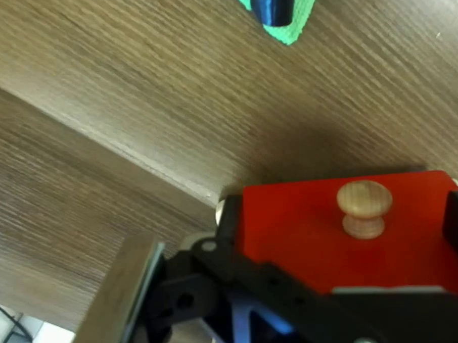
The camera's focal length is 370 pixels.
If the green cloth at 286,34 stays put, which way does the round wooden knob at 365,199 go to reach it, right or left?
Left
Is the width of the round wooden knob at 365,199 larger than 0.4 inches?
Yes
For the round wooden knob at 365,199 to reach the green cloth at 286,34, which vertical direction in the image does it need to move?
Up
